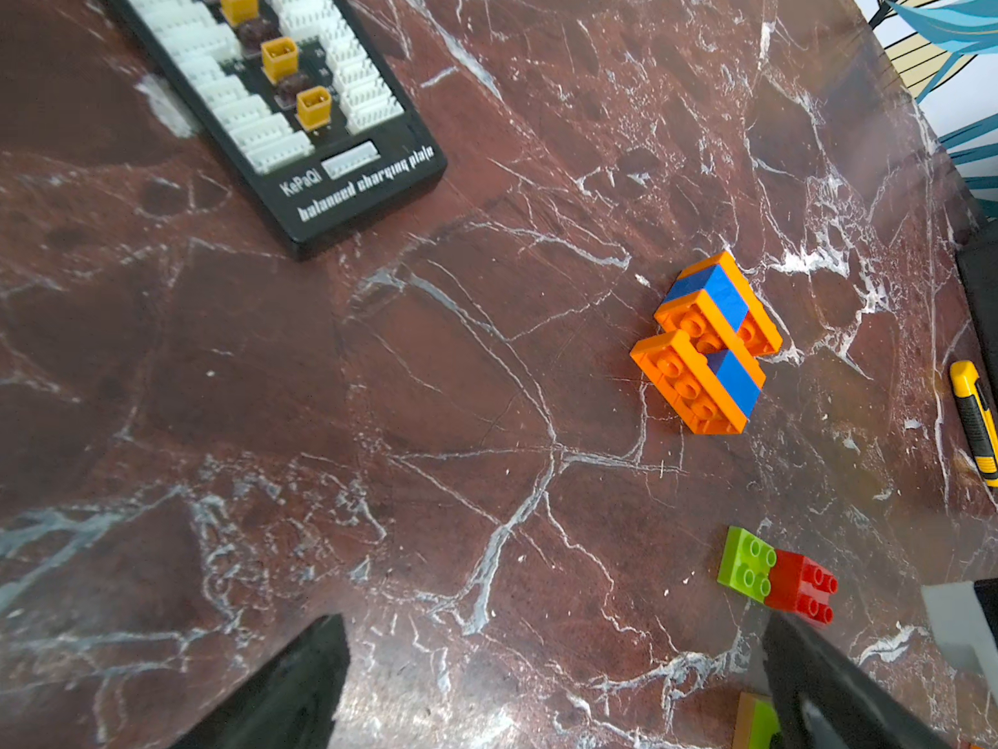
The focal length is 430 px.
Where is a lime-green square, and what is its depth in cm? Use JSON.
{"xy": [747, 563], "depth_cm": 25.3}
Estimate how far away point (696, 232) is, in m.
0.27
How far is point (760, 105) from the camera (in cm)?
32.2
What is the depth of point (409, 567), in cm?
16.7
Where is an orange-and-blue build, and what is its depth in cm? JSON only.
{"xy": [699, 362], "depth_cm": 21.7}
